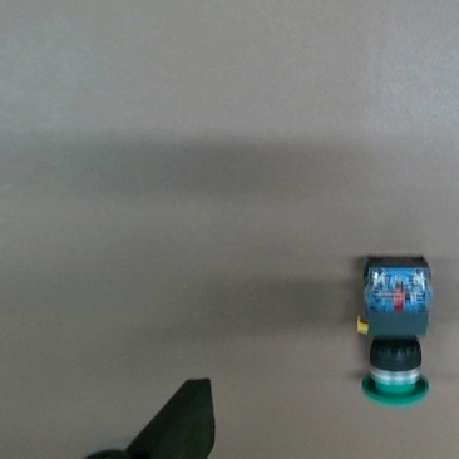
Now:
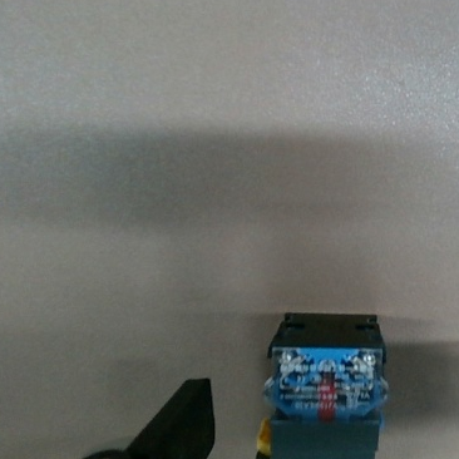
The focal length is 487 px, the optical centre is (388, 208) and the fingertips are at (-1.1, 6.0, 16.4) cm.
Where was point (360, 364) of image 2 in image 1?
[417, 277]
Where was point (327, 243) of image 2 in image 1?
[396, 213]
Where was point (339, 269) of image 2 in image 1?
[403, 227]
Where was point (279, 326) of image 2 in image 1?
[367, 260]
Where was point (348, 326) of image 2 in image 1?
[408, 260]
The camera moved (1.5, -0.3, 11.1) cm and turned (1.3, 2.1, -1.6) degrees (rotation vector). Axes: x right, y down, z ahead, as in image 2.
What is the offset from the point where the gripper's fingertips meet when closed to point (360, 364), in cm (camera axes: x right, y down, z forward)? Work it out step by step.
Match in image 1: (417, 277)
Lens distortion: small
Corrected for the turn = (417, 277) rotated by (-1.3, -2.1, 1.6) degrees = (397, 289)
Disparity in y = 289 − 364 = -75 px
Pixels from centre = 289 − 208 = 81 px
Depth = (focal length × move down − pixels from centre × move ahead) ÷ disparity = (487 × (-0.3) − 81 × 11.1) ÷ (-75) = (-146.1 − 899.1) ÷ (-75) = -1045.2 ÷ (-75) = 13.9 cm
Right of the camera = (x − centre x) × depth ÷ focal length = (360 − 388) × 13.9 ÷ 487 = -0.8 cm
Down from the camera = (y − centre y) × depth ÷ focal length = (364 − 208) × 13.9 ÷ 487 = 4.5 cm
From the fingertips = (right, down, depth) − fingertips = (-0.8, 4.5, 13.9) − (-1.1, 6.0, 16.4) = (0.3, -1.5, -2.5) cm
Would the fingertips close on that exact spot? maybe
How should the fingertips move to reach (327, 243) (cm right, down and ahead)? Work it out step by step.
Match in image 1: (396, 213)
Lens distortion: small
Corrected for the turn = (396, 213) rotated by (-1.3, -2.1, 1.6) degrees = (378, 224)
Disparity in x = 378 − 327 = 51 px
Pixels from centre = 378 − 388 = -10 px
Depth = (focal length × move right − pixels from centre × move ahead) ÷ disparity = (487 × 1.5 − (-10) × 11.1) ÷ 51 = (730.5 − (-111)) ÷ 51 = 841.5 ÷ 51 = 16.5 cm
Right of the camera = (x − centre x) × depth ÷ focal length = (327 − 388) × 16.5 ÷ 487 = -2.1 cm
Down from the camera = (y − centre y) × depth ÷ focal length = (243 − 208) × 16.5 ÷ 487 = 1.2 cm
From the fingertips = (right, down, depth) − fingertips = (-2.1, 1.2, 16.5) − (-1.1, 6.0, 16.4) = (-1.0, -4.8, 0.1) cm
Would the fingertips close on that exact spot? no
